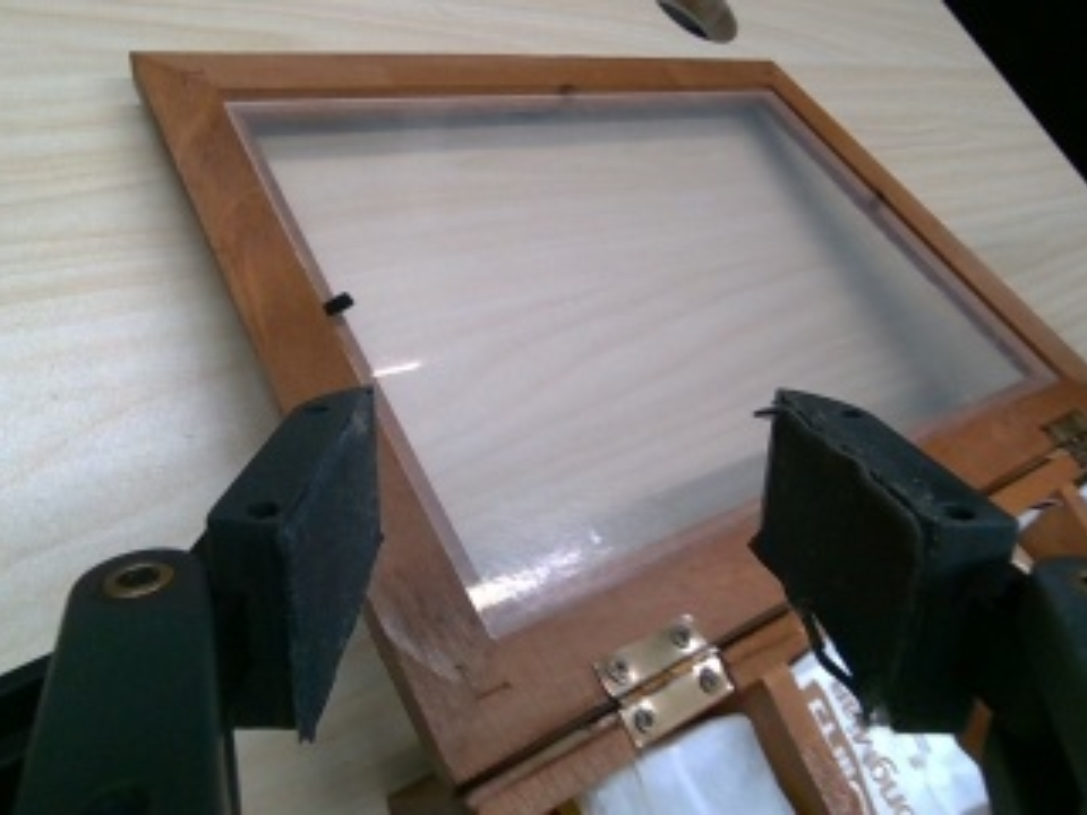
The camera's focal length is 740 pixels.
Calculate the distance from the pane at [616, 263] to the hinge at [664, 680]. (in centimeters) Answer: 15.4 cm
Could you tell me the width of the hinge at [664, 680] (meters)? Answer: 0.016 m
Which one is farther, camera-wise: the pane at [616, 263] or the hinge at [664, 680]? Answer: The pane
